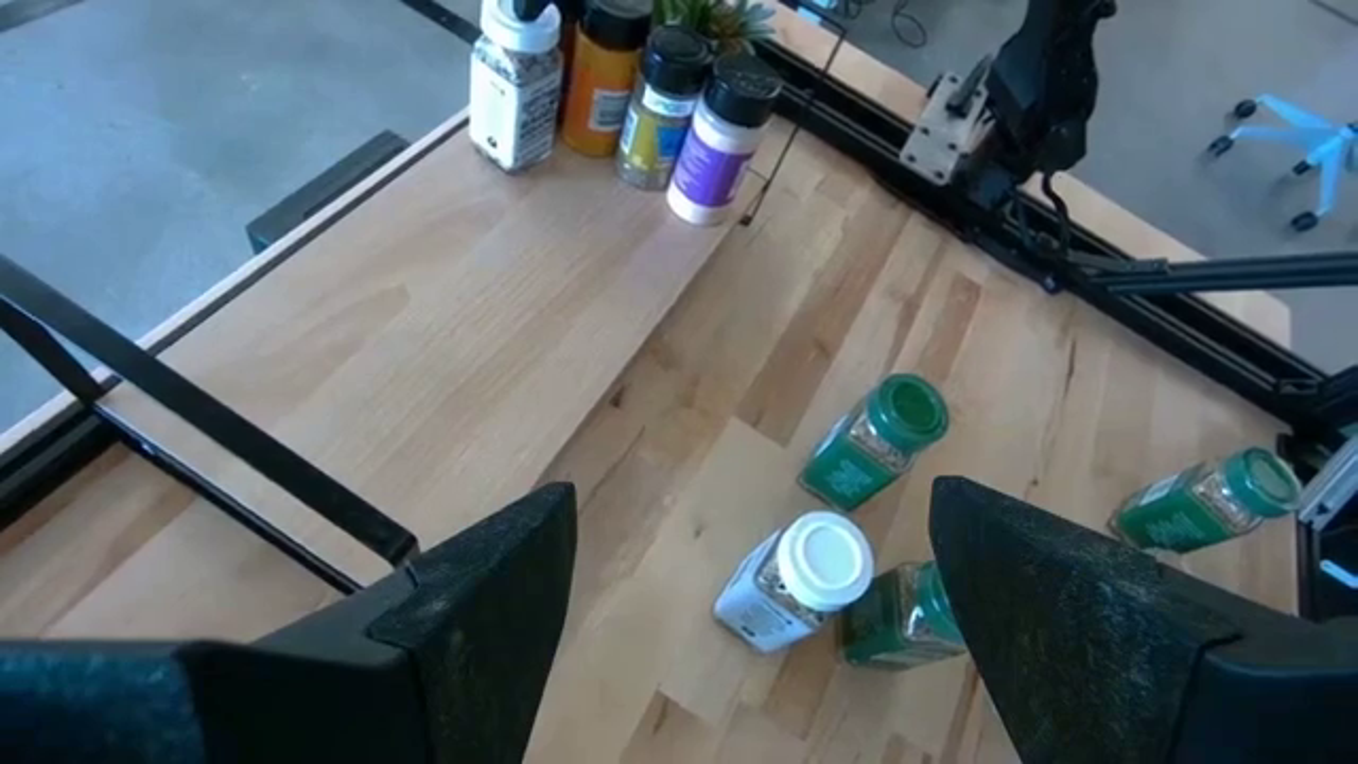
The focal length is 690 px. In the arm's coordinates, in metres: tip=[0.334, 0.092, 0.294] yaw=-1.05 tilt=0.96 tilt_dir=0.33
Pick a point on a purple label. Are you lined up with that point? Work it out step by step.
Purple label: at (709, 168)
Spot straight below the gripper: (555, 738)
Offset right in the picture ≈ 0.057 m
Offset up in the picture ≈ 0.328 m
Picture right, in the arm's axes = (cos(yaw), sin(yaw)) = (cos(-1.05), sin(-1.05)) = (0.498, -0.867)
Picture up, in the arm's axes = (-sin(yaw), cos(yaw)) = (0.867, 0.498)
Move = offset right × picture right + offset up × picture up = 0.057 × (0.498, -0.867) + 0.328 × (0.867, 0.498) = (0.313, 0.114) m
New position = tip + move = (0.334, 0.092) + (0.313, 0.114) = (0.647, 0.206) m
Distance to move = √(0.313² + 0.114²) = 0.333 m
Lined up (within 0.02 m)? 0.333 ≥ 0.02, so no
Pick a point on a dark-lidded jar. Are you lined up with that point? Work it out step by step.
Dark-lidded jar: at (894, 425)
Spot straight below the gripper: (555, 738)
Offset right in the picture ≈ 0.159 m
Offset up in the picture ≈ 0.147 m
Picture right, in the arm's axes = (cos(yaw), sin(yaw)) = (cos(-1.05), sin(-1.05)) = (0.498, -0.867)
Picture up, in the arm's axes = (-sin(yaw), cos(yaw)) = (0.867, 0.498)
Move = offset right × picture right + offset up × picture up = 0.159 × (0.498, -0.867) + 0.147 × (0.867, 0.498) = (0.207, -0.065) m
New position = tip + move = (0.334, 0.092) + (0.207, -0.065) = (0.541, 0.027) m
Distance to move = √(0.207² + (-0.065)²) = 0.217 m
Lined up (within 0.02 m)? 0.217 ≥ 0.02, so no
